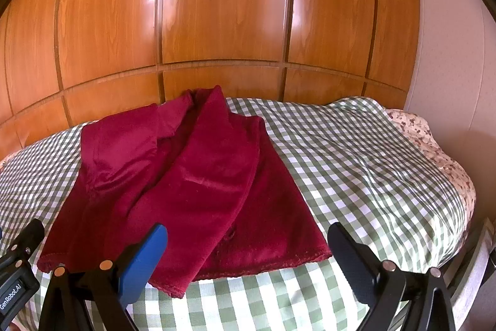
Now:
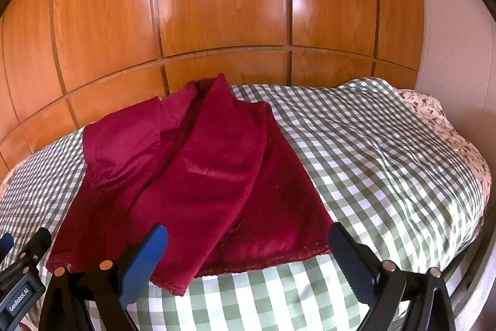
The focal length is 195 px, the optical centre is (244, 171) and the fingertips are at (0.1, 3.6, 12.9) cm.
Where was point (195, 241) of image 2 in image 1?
[193, 246]
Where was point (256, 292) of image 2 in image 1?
[250, 296]
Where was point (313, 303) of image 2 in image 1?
[303, 307]
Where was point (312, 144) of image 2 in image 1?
[302, 160]
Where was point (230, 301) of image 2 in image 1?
[225, 304]
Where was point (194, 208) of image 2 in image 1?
[191, 216]
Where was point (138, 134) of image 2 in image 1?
[135, 140]
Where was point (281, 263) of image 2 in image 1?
[274, 269]
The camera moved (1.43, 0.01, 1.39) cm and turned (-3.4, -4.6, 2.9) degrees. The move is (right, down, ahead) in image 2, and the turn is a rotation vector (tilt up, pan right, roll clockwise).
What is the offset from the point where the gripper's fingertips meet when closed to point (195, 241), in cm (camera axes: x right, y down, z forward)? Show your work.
In image 1: (193, 246)
Lens distortion: small
Corrected for the turn = (193, 246) rotated by (3.4, 4.6, -2.9) degrees = (214, 234)
Parallax in x = 214 − 195 = 19 px
Pixels from centre = 214 − 244 = -30 px
Depth = (focal length × move right − pixels from centre × move ahead) / parallax = (195 × 1.43 − (-30) × 1.39) / 19 = (278.85 − (-41.7)) / 19 = 320.55 / 19 = 16.9 cm
Right of the camera ≈ -4.5 cm
Down from the camera ≈ 6.5 cm
From the fingertips = (right, down, depth) − fingertips = (-4.5, 6.5, 16.9) − (0.1, 3.6, 12.9) = (-4.6, 2.9, 4.0) cm
Would closing now pinch that exact spot? no
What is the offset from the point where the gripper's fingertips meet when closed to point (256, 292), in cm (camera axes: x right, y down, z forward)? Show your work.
In image 1: (250, 296)
Lens distortion: large, but it has little effect on this depth
Corrected for the turn = (250, 296) rotated by (3.4, 4.6, -2.9) degrees = (271, 280)
Parallax in x = 271 − 256 = 15 px
Pixels from centre = 271 − 244 = 27 px
Depth = (focal length × move right − pixels from centre × move ahead) / parallax = (195 × 1.43 − 27 × 1.39) / 15 = (278.85 − 37.53) / 15 = 241.32 / 15 = 16.1 cm
Right of the camera ≈ 1.2 cm
Down from the camera ≈ 11.7 cm
From the fingertips = (right, down, depth) − fingertips = (1.2, 11.7, 16.1) − (0.1, 3.6, 12.9) = (1.1, 8.1, 3.2) cm
Would closing now pinch that exact spot? no
